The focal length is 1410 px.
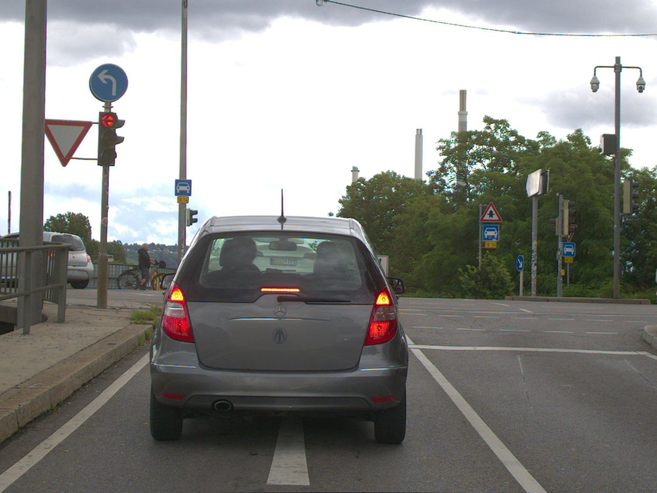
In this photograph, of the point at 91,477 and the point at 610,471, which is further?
the point at 610,471

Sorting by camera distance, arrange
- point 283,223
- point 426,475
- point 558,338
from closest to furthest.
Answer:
point 426,475 < point 283,223 < point 558,338

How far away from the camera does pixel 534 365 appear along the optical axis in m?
16.2

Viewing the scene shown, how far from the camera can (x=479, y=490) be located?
815cm

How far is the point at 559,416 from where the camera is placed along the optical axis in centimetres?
1155

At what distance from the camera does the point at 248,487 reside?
8.11 m

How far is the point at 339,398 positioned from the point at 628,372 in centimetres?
752

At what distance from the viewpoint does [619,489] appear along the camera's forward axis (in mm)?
8406

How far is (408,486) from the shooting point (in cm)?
824

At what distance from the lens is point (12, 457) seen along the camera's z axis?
885 cm

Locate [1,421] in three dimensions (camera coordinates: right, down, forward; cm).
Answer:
(-212, 113, 912)

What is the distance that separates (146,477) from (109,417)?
2293mm

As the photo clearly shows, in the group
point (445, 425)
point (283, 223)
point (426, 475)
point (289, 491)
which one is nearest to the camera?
point (289, 491)

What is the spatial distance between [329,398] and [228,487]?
3.74 feet

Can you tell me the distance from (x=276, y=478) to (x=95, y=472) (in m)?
1.11

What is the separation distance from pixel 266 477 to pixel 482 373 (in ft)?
22.1

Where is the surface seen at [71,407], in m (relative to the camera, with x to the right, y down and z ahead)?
(-2.04, 1.27, 11.20)

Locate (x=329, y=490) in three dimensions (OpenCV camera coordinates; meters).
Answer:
(0.01, 1.38, 8.02)

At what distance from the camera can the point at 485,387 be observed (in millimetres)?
13672

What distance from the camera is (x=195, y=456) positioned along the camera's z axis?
30.0 ft

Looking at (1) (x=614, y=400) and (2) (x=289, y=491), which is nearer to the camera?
(2) (x=289, y=491)

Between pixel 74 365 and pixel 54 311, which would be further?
pixel 54 311

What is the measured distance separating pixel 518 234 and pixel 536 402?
51.3 meters
